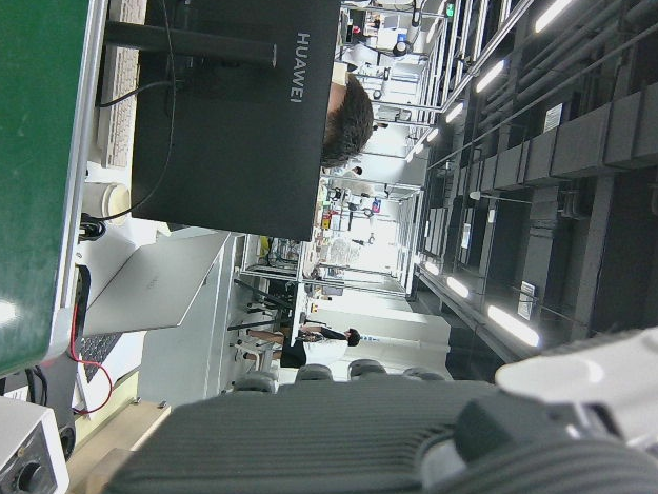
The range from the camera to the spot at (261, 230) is 783 mm.
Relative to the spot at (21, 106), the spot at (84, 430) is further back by 595 mm.
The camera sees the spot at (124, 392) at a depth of 997 mm.
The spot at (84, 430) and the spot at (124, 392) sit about 124 mm from each other.
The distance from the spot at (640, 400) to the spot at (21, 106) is 327 mm.
